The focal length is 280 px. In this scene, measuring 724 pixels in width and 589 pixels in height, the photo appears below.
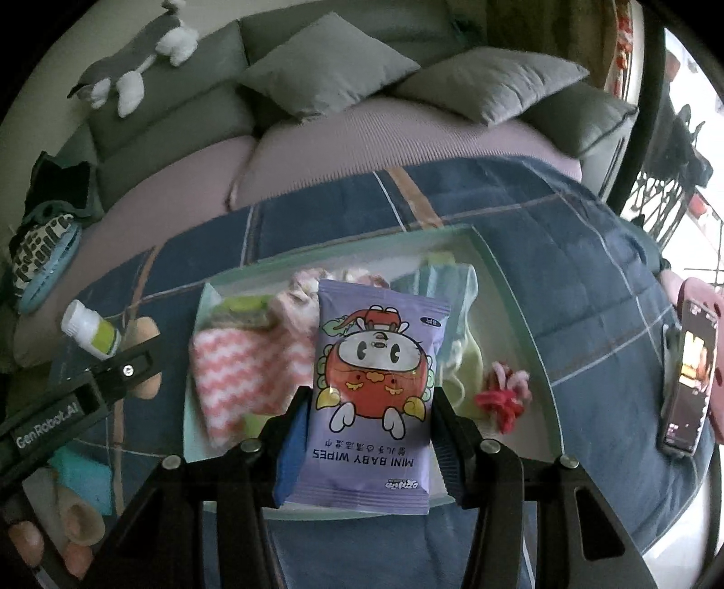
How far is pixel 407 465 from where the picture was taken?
0.094 metres

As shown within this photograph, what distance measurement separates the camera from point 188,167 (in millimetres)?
607

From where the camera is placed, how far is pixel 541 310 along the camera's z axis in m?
0.225

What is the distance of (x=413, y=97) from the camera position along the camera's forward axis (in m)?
0.559

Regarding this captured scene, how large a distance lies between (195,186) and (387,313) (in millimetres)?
667

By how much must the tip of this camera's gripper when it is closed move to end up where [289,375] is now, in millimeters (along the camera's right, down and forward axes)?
(-56, 3, 62)

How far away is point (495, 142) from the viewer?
43.0cm

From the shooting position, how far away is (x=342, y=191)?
36.8cm

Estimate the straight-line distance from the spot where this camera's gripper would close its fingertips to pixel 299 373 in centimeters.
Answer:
7.9

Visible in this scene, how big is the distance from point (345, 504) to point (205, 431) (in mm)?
184

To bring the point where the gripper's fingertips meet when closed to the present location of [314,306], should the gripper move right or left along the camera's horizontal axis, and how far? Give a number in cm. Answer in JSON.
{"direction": "left", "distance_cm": 4.4}

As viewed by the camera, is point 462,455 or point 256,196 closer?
point 462,455

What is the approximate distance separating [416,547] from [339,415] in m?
0.143

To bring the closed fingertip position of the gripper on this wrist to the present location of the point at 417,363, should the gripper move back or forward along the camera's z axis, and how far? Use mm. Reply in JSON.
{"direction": "back", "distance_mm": 21}

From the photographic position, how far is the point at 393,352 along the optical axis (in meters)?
0.109

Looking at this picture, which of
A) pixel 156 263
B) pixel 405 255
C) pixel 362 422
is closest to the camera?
pixel 362 422

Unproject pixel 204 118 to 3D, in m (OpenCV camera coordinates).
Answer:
(-0.553, -0.684, 0.641)

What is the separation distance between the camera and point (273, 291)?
28.2 centimetres

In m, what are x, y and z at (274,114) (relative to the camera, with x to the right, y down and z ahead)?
(-0.305, -0.675, 0.697)

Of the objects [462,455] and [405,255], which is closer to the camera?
[462,455]

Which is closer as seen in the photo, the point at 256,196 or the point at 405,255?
the point at 405,255

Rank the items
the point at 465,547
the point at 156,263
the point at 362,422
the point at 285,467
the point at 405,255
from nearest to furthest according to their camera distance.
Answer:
the point at 285,467
the point at 362,422
the point at 465,547
the point at 405,255
the point at 156,263

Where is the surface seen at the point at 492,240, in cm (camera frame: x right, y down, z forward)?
(13.8, -8.8, 27.8)

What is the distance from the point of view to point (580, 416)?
6.78 inches

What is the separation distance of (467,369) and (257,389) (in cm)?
16.8

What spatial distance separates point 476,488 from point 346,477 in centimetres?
4.9

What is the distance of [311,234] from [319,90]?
52.6 centimetres
